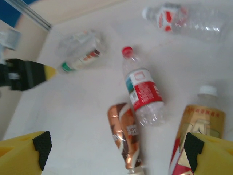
Horizontally, the red-cap bottle seen at column 142, row 91 is offset from the gripper to the right.
The straight-line distance between the gripper tips and the gold bottle seen at column 200, row 116 is 19.8 cm.
In this image, the brown bottle seen at column 124, row 134 sits on the gripper's right.
For the fingertips to be even with the red-cap bottle seen at column 142, row 91, the arm must advance 20.5 cm.
